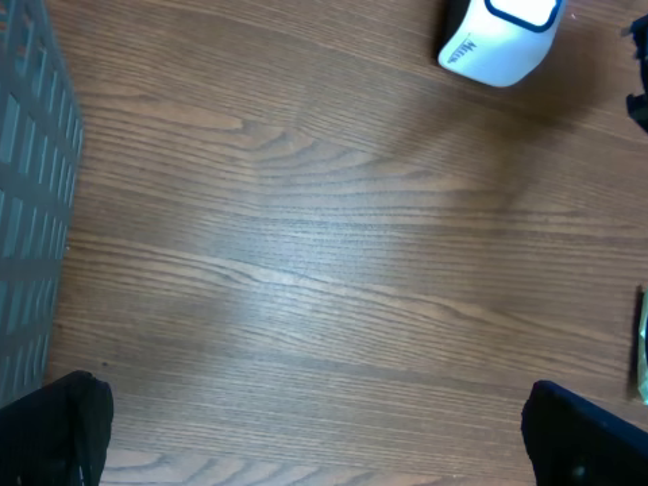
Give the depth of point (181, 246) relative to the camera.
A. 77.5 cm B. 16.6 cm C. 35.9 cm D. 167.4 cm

C.

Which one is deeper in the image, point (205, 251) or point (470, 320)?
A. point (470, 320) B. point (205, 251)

A.

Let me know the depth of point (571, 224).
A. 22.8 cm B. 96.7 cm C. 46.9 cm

C.

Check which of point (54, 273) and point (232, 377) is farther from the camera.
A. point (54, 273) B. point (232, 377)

B.

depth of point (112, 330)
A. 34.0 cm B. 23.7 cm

A.

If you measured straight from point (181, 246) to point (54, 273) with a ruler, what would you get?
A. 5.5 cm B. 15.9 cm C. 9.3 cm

C.

